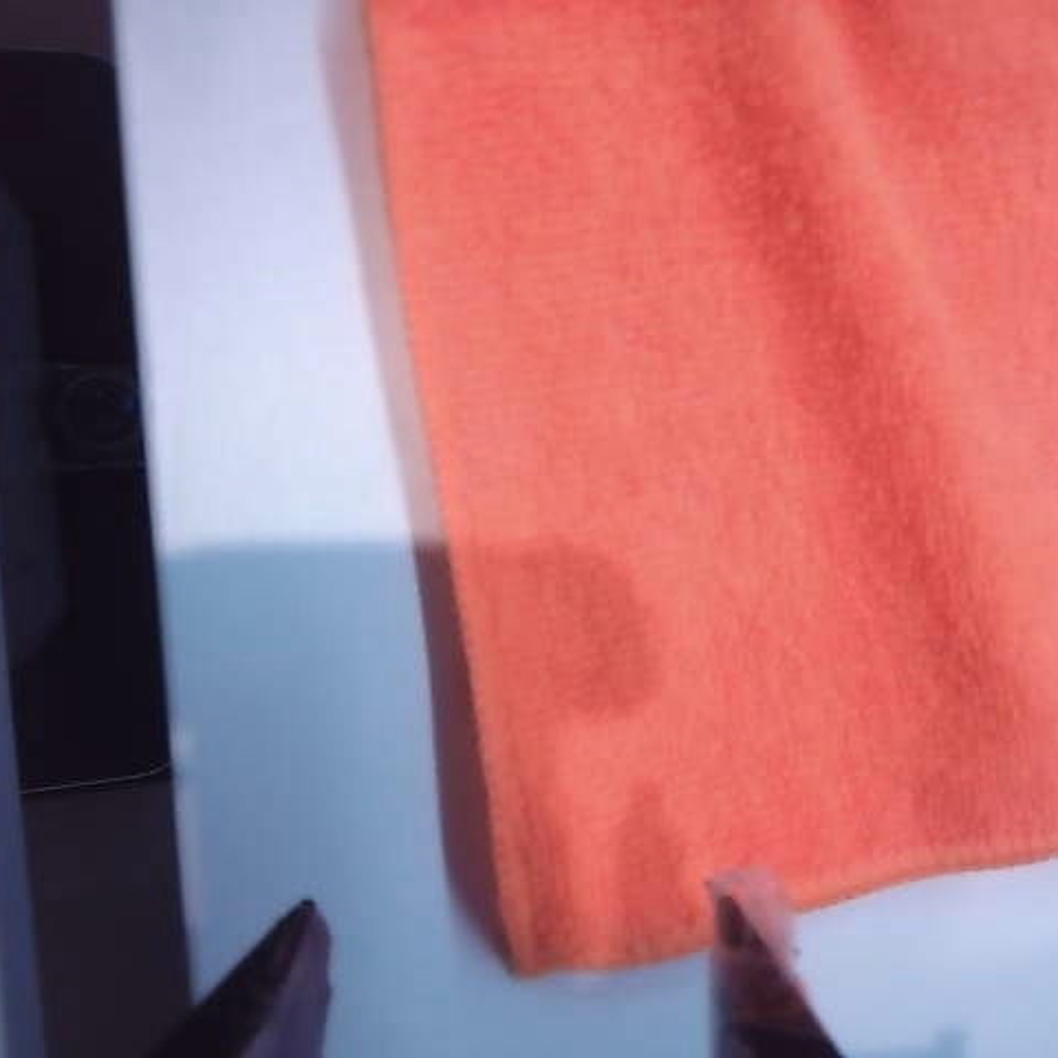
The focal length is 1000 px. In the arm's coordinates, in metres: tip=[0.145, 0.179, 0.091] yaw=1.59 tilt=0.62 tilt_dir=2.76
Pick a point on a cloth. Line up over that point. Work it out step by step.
Cloth: pixel (851, 441)
Where the gripper would land: (460, 761)
Error right in the image ≈ 0.064 m
Error up in the image ≈ 0.053 m
Image right, in the arm's axes = (cos(yaw), sin(yaw)) = (cos(1.59), sin(1.59)) = (-0.019, 1.000)
Image up, in the arm's axes = (-sin(yaw), cos(yaw)) = (-1.000, -0.019)
Move = error right * image right + error up * image up = 0.064 * (-0.019, 1.000) + 0.053 * (-1.000, -0.019) = (-0.054, 0.063) m
Target = tip + move = (0.145, 0.179) + (-0.054, 0.063) = (0.091, 0.242) m
Length of the move = sqrt((-0.054)^2 + 0.063^2) = 0.083 m
Lined up to begin with (within 0.02 m)? 0.083 >= 0.02, so no
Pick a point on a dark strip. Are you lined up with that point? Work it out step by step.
Dark strip: pixel (69, 441)
Where the gripper would land: (460, 761)
Error right in the image ≈ -0.059 m
Error up in the image ≈ 0.050 m
Image right, in the arm's axes = (cos(yaw), sin(yaw)) = (cos(1.59), sin(1.59)) = (-0.019, 1.000)
Image up, in the arm's axes = (-sin(yaw), cos(yaw)) = (-1.000, -0.019)
Move = error right * image right + error up * image up = -0.059 * (-0.019, 1.000) + 0.050 * (-1.000, -0.019) = (-0.049, -0.060) m
Target = tip + move = (0.145, 0.179) + (-0.049, -0.060) = (0.096, 0.119) m
Length of the move = sqrt((-0.049)^2 + (-0.060)^2) = 0.077 m
Lined up (within 0.02 m)? 0.077 >= 0.02, so no
